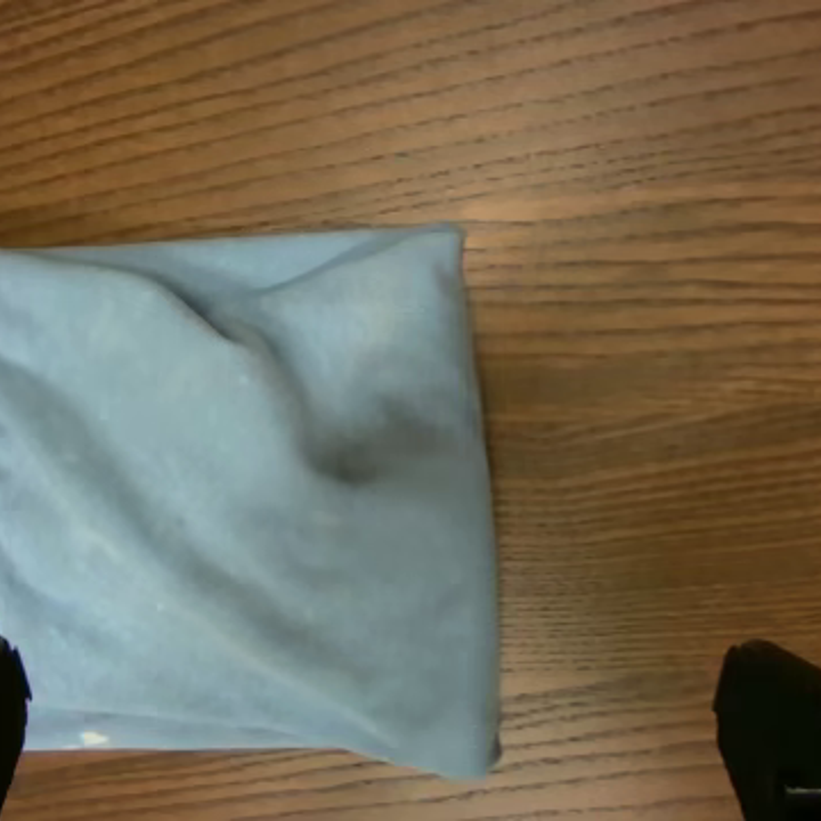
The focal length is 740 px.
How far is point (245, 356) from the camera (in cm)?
25.7
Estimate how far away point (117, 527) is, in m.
0.260
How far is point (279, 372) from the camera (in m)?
0.258
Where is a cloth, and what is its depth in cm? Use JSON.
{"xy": [151, 477], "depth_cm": 26.1}
